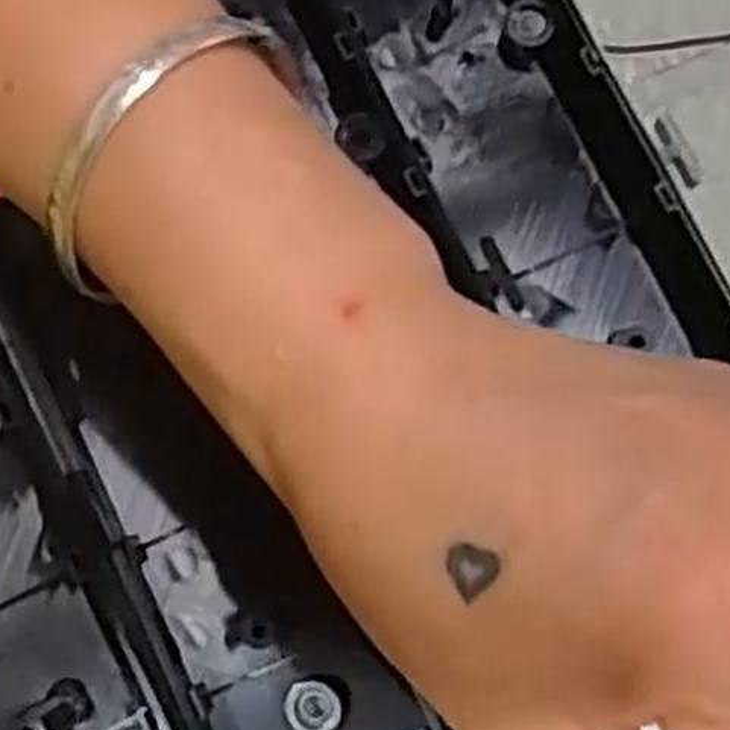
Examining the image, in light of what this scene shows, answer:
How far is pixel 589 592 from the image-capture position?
0.16 metres

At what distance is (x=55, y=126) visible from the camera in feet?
0.66

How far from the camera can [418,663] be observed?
0.607 feet

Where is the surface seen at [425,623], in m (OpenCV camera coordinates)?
(0.008, 0.038, 0.179)

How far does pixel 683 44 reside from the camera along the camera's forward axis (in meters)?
0.31

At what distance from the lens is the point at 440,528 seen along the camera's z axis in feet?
0.57

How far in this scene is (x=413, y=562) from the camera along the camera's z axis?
0.18 metres

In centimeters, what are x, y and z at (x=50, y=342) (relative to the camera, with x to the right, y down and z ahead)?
(-7.7, -0.5, 28.5)

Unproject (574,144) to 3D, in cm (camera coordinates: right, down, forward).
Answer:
(5.1, -5.5, 30.7)

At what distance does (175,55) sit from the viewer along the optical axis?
0.646ft

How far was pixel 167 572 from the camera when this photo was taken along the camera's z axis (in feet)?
0.92

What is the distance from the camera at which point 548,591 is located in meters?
0.17
